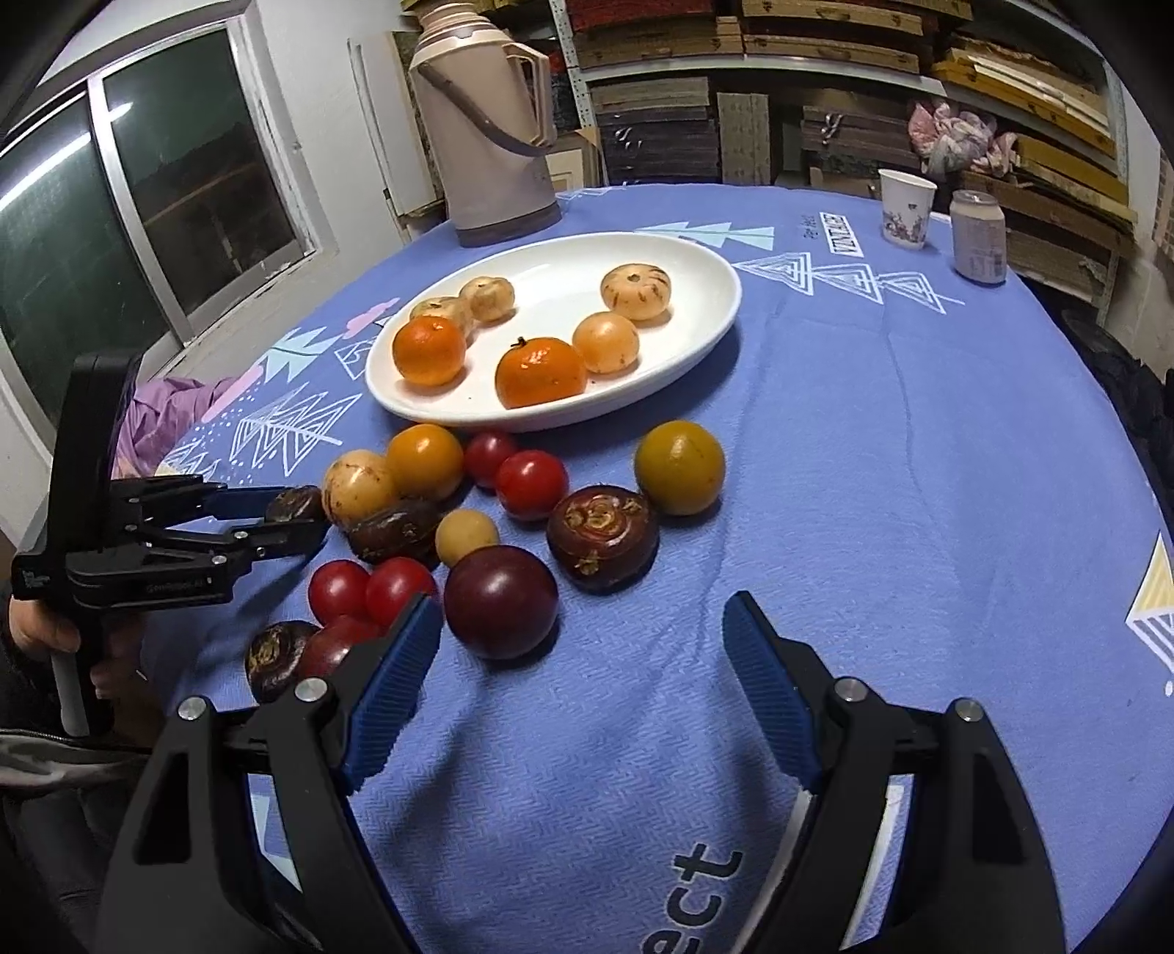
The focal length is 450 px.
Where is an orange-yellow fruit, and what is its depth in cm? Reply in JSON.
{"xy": [540, 369], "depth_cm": 20.5}
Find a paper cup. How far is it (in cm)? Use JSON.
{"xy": [907, 197], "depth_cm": 31.3}
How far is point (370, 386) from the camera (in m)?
0.248
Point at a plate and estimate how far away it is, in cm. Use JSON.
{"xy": [556, 276], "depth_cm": 36.3}
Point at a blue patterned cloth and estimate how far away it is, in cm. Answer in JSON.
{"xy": [939, 508], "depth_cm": 15.4}
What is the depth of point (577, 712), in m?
0.136
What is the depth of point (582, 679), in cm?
14.5
